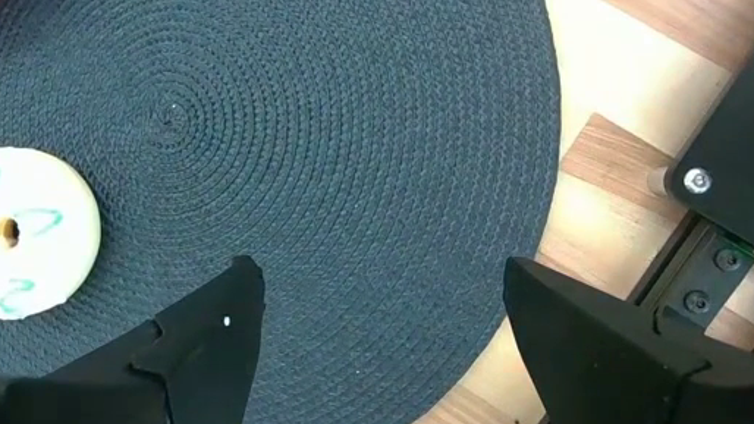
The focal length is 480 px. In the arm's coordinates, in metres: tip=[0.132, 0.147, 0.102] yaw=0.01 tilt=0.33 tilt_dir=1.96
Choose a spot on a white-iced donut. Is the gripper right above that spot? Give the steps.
White-iced donut: pixel (13, 220)
Going straight down, the gripper lands at: (393, 220)
Offset right in the picture ≈ -0.186 m
Offset up in the picture ≈ -0.001 m
Picture right, in the arm's axes = (cos(yaw), sin(yaw)) = (cos(0.01), sin(0.01)) = (1.000, 0.010)
Picture up, in the arm's axes = (-sin(yaw), cos(yaw)) = (-0.010, 1.000)
Move = offset right × picture right + offset up × picture up = -0.186 × (1.000, 0.010) + (-0.001) × (-0.010, 1.000) = (-0.186, -0.003) m
Target = tip + move = (0.132, 0.147) + (-0.186, -0.003) = (-0.054, 0.144) m
Length of the move = √((-0.186)² + (-0.003)²) = 0.186 m
Lined up (within 0.02 m)? 0.186 ≥ 0.02, so no
